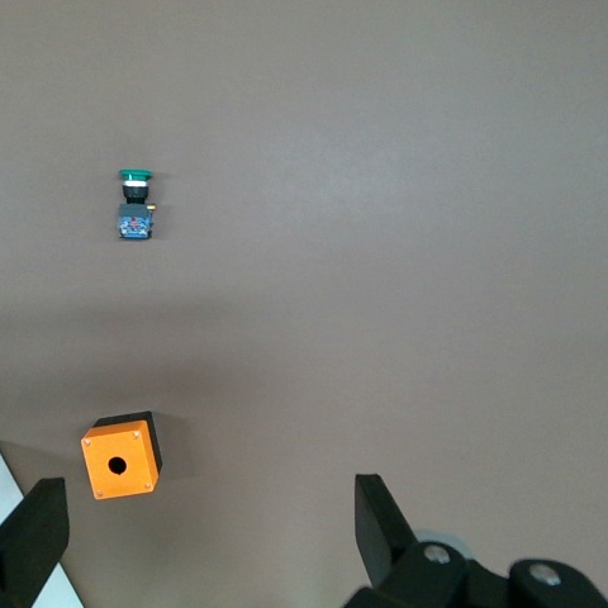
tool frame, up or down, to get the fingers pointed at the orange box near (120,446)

Down.

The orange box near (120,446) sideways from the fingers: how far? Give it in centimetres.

Left by 12.9 cm.

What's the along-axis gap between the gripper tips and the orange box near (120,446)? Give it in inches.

About 15.5 in.

